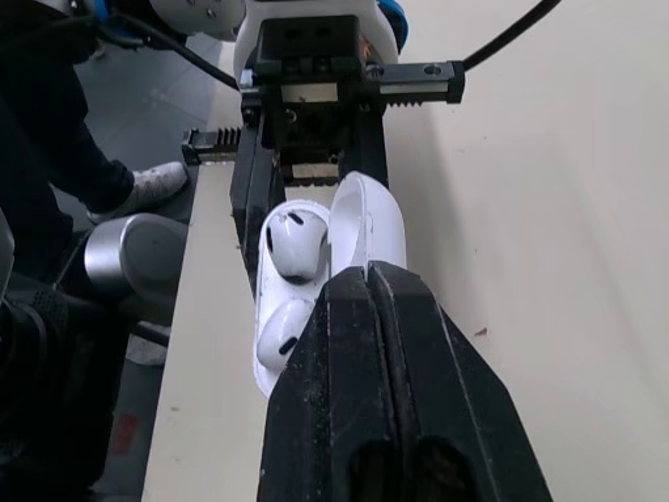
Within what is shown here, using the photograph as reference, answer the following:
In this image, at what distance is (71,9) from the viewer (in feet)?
0.878

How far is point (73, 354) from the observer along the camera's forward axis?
375mm

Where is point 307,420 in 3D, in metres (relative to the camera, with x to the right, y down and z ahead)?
(-0.003, 0.020, 0.061)

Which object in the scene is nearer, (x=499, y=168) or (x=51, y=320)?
(x=499, y=168)

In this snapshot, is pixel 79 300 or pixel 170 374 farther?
pixel 79 300

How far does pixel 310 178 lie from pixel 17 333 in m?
0.261

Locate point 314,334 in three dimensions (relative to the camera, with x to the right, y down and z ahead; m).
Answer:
(-0.003, 0.012, 0.073)

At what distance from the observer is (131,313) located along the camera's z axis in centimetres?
43.1

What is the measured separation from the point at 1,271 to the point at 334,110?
23.3cm

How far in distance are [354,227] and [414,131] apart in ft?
0.662

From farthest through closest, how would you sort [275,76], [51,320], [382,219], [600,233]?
[51,320], [600,233], [275,76], [382,219]

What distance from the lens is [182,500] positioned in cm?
23.1

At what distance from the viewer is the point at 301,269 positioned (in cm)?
12.1

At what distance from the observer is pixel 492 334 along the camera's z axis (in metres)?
0.242

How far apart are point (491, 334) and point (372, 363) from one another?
190mm

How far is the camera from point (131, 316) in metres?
0.434

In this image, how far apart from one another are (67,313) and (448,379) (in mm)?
382

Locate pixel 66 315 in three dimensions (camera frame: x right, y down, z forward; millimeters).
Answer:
(-200, 48, 378)

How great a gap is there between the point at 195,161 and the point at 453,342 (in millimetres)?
158

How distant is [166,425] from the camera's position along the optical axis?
249 millimetres

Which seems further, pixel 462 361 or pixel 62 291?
pixel 62 291

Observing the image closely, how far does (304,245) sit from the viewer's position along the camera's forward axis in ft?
0.401

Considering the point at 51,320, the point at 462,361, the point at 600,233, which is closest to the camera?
the point at 462,361
